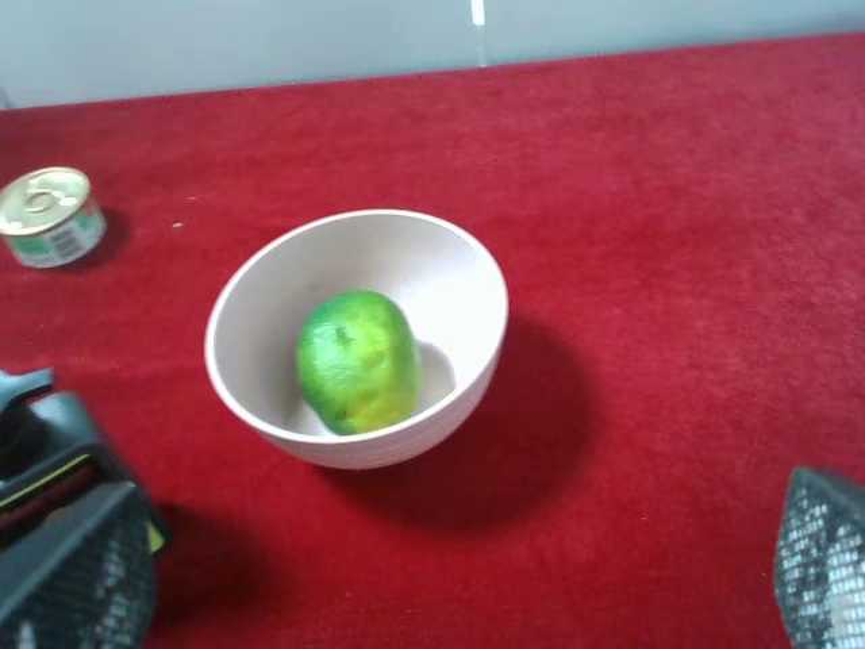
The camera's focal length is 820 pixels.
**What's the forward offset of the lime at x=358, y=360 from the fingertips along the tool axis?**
roughly 10.6 inches

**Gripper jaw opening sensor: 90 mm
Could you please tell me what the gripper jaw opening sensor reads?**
The gripper jaw opening sensor reads 90 mm.

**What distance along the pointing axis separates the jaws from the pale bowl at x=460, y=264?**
roughly 12.7 inches

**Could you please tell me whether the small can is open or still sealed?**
The small can appears to be still sealed, with its lid in place.

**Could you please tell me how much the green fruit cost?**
Sorry, I can't tell its price.

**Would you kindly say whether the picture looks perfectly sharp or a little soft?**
The picture looks a little soft and slightly blurry.

